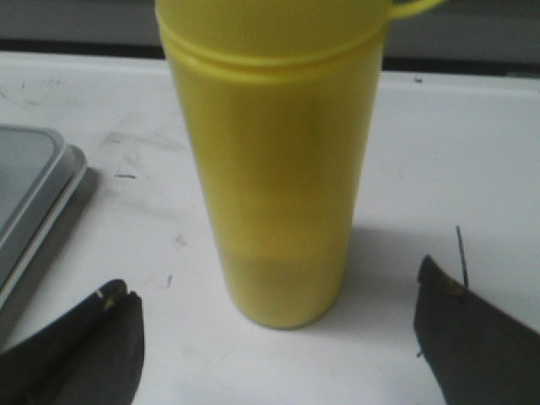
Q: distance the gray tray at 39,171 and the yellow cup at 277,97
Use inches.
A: Around 7.0 inches, point to point.
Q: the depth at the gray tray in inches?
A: The gray tray sits about 9.1 inches away.
